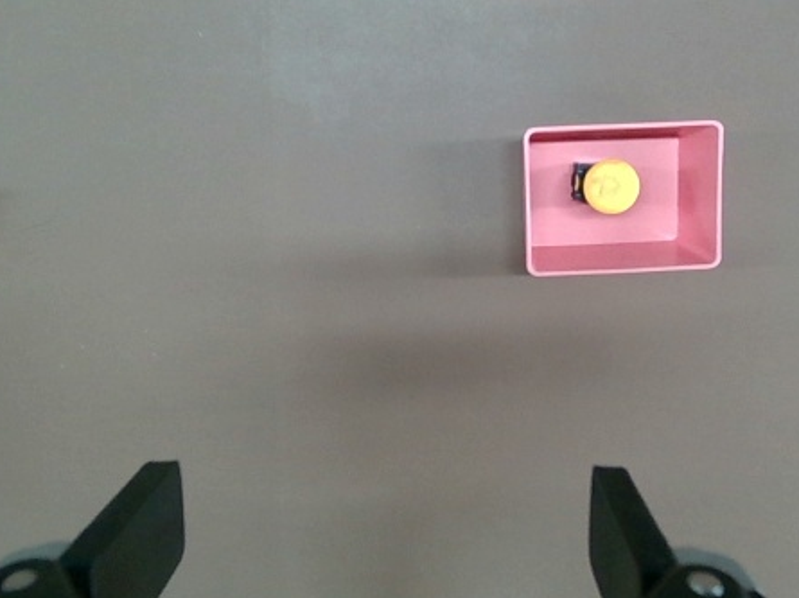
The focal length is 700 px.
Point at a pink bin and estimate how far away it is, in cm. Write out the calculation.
Position in the image: (672, 232)
Endpoints: (524, 202), (720, 194)
Span in pixels = √((720 - 524)² + (202 - 194)²) = 196 px
Actual span ≈ 15.0 cm
Depth = focal length × actual span / span in pixels = 700 × 15.0 / 196 = 53.6 cm
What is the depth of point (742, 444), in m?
0.607
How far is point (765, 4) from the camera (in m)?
0.551
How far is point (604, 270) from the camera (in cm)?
51.7
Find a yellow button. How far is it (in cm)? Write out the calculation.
Position in the image: (611, 184)
Endpoints: (582, 187), (640, 187)
Span in pixels = 640 - 582 = 58 px
Actual span ≈ 4.1 cm
Depth = focal length × actual span / span in pixels = 700 × 4.1 / 58 = 49.5 cm
